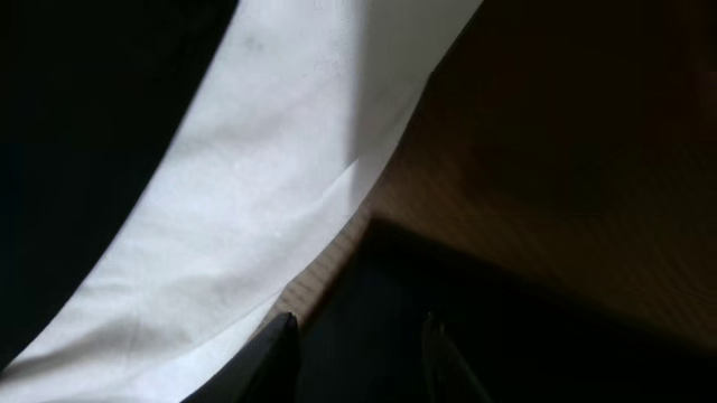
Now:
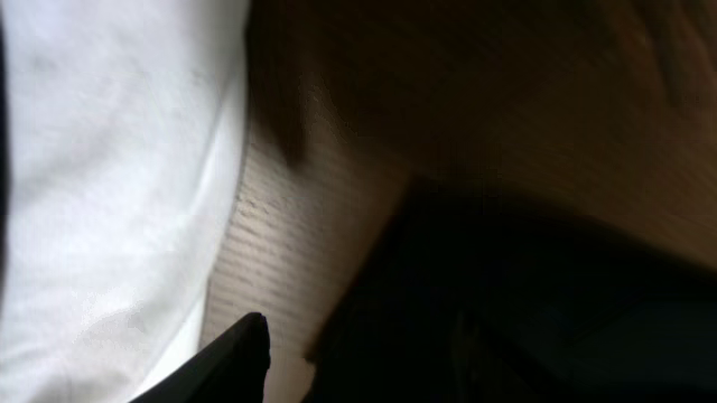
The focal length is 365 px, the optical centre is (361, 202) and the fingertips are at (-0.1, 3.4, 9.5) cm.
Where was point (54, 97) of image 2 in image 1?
[248, 74]
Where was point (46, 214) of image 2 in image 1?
[193, 170]
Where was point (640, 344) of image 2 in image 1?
out of view
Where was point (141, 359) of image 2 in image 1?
[209, 326]
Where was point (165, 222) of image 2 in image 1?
[286, 210]
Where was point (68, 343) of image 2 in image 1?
[151, 288]
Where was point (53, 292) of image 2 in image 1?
[161, 240]
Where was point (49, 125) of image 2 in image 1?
[232, 96]
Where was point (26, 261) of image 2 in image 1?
[156, 205]
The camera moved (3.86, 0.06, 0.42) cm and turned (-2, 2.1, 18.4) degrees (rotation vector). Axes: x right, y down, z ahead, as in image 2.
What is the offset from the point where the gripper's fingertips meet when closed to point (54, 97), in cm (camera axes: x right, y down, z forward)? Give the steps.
In image 1: (248, 74)
Lens distortion: small
With the camera's turn undone = (248, 74) rotated by (2, -2.1, -18.4) degrees = (194, 104)
Disparity in x = 194 - 54 = 140 px
Pixels from centre = 194 - 361 = -167 px
Depth = (focal length * move right - pixels from centre * move ahead) / disparity = (365 * 3.86 - (-167) * 0.42) / 140 = (1408.9 - (-70.14)) / 140 = 1479.04 / 140 = 10.6 cm
Right of the camera = (x - centre x) * depth / focal length = (54 - 361) * 10.6 / 365 = -8.9 cm
Down from the camera = (y - centre y) * depth / focal length = (97 - 202) * 10.6 / 365 = -3.0 cm
Offset = (right, down, depth) - fingertips = (-8.9, -3.0, 10.6) - (-0.1, 3.4, 9.5) = (-8.8, -6.4, 1.1) cm
Would closing now pinch that exact spot? no
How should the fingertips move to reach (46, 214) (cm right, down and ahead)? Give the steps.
In image 1: (193, 170)
Lens distortion: small
With the camera's turn undone = (193, 170) rotated by (2, -2.1, -18.4) degrees = (173, 215)
Disparity in x = 173 - 46 = 127 px
Pixels from centre = 173 - 361 = -188 px
Depth = (focal length * move right - pixels from centre * move ahead) / disparity = (365 * 3.86 - (-188) * 0.42) / 127 = (1408.9 - (-78.96)) / 127 = 1487.86 / 127 = 11.7 cm
Right of the camera = (x - centre x) * depth / focal length = (46 - 361) * 11.7 / 365 = -10.1 cm
Down from the camera = (y - centre y) * depth / focal length = (214 - 202) * 11.7 / 365 = 0.4 cm
Offset = (right, down, depth) - fingertips = (-10.1, 0.4, 11.7) - (-0.1, 3.4, 9.5) = (-10.0, -3.0, 2.2) cm
Would closing now pinch that exact spot? no
